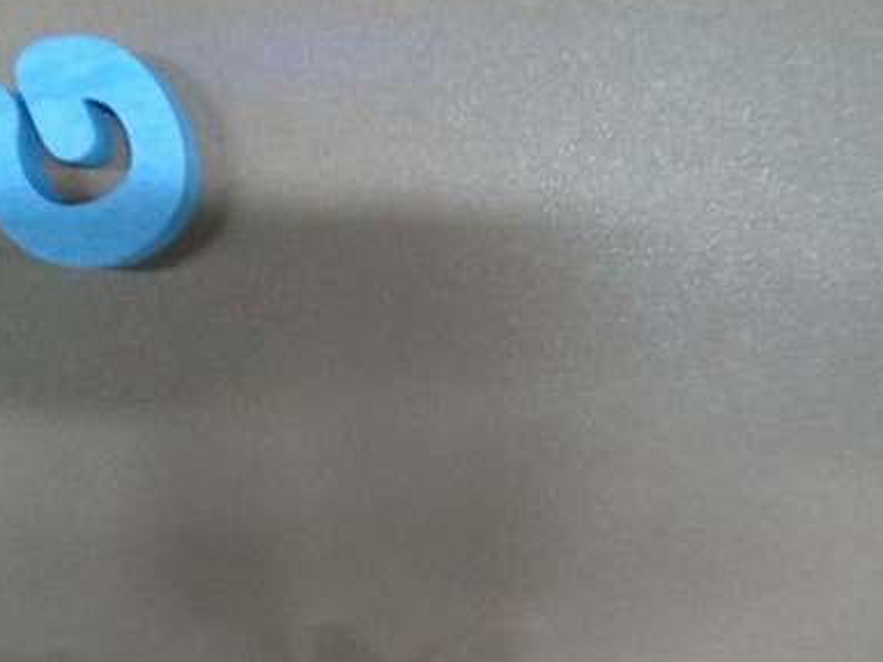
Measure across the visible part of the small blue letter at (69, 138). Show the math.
Real span ≈ 3.1 cm
Edge pixels: (17, 67), (155, 253)
Apparent span = √((155 - 17)² + (253 - 67)²) = 232 px
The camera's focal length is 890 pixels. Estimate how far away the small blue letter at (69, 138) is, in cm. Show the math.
Depth = focal length · real span / apparent span = 890 · 3.1 / 232 = 11.9 cm
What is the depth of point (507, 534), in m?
0.146
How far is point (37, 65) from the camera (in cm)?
12.4
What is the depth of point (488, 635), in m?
0.150
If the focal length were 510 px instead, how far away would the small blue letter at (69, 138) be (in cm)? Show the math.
Depth = focal length · real span / apparent span = 510 · 3.1 / 232 = 6.8 cm
